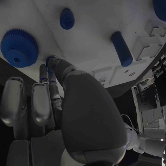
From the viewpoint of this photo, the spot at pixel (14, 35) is 0.06 meters away.
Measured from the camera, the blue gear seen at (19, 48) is 0.07 meters away.
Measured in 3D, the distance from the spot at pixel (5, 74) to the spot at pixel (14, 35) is 0.14 meters.
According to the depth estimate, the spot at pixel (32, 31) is 0.07 meters from the camera.
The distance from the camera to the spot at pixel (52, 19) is 0.06 meters.
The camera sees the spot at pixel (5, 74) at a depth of 0.12 meters.
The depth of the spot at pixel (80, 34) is 0.09 meters.
